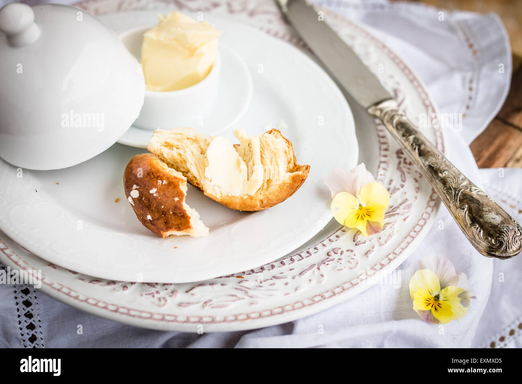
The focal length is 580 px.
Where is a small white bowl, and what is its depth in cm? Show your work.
Location: (173, 100)
Opposite edges: (119, 36), (200, 119)
Size in the image = √((200 - 119)² + (119 - 36)²) = 116 px
Physical size ≈ 6.3 cm
Depth = focal length · physical size / size in the image = 580 · 6.3 / 116 = 31.5 cm
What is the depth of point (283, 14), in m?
0.41
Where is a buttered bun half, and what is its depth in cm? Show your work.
Location: (233, 165)
Opposite edges: (147, 147), (304, 181)
Size in the image = √((304 - 147)² + (181 - 147)²) = 161 px
Physical size ≈ 7.9 cm
Depth = focal length · physical size / size in the image = 580 · 7.9 / 161 = 28.5 cm
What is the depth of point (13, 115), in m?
0.27
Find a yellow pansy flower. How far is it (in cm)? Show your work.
Location: (358, 199)
Opposite edges: (337, 169), (378, 231)
Size in the image = √((378 - 337)² + (231 - 169)²) = 74 px
Physical size ≈ 3.8 cm
Depth = focal length · physical size / size in the image = 580 · 3.8 / 74 = 29.8 cm
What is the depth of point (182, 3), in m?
0.41
